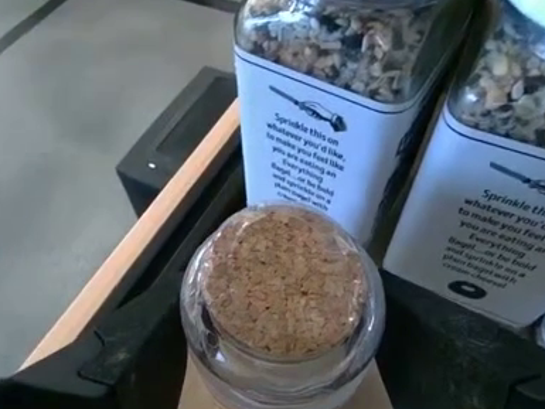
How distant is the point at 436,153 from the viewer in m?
0.098

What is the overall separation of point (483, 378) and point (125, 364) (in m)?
0.049

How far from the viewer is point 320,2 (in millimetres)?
89

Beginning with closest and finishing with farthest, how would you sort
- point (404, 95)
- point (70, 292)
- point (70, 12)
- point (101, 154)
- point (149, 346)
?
point (149, 346)
point (404, 95)
point (70, 292)
point (101, 154)
point (70, 12)

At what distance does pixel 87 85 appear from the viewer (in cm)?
146.1

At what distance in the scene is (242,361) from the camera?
8.2 cm

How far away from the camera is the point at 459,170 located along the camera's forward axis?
0.097 metres

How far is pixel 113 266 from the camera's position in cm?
19.1

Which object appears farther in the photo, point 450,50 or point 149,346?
point 450,50

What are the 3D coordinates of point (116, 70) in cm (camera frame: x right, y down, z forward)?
(-52.3, -45.1, 150.1)

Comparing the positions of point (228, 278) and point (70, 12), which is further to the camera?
point (70, 12)

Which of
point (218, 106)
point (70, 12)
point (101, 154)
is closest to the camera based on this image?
point (218, 106)

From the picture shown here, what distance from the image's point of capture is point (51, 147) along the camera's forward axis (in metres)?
1.306

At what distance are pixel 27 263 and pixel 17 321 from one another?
0.493 ft

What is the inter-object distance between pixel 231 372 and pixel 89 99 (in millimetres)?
1501

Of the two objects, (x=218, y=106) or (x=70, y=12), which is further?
(x=70, y=12)

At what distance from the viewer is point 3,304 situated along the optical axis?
1028mm

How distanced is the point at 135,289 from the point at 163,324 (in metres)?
0.114

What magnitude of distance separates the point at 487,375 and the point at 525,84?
0.154ft

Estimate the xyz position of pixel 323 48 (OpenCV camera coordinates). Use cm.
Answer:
(1.0, -3.1, 9.2)

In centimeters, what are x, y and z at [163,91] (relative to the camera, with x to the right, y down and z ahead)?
(-34.8, -36.0, 143.8)

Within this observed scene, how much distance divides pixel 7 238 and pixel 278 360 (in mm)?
1258

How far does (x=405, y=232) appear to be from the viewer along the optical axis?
12.3 cm
